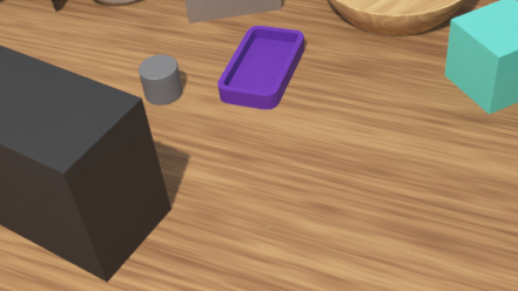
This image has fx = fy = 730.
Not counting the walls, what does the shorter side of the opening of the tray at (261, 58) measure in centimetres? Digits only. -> 3.3
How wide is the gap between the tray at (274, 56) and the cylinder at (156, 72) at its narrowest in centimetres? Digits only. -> 2.6
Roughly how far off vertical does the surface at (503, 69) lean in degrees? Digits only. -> 1
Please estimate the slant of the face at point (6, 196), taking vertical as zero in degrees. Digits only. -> 0
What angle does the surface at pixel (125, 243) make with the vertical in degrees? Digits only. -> 0
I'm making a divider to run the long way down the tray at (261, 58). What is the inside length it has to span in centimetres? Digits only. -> 6.4
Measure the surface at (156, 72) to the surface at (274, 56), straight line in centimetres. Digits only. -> 8.5
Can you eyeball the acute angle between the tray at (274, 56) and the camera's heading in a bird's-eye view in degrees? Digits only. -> 24
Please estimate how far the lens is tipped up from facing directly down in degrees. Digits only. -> 46
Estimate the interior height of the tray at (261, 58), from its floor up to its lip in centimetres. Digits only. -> 0.8
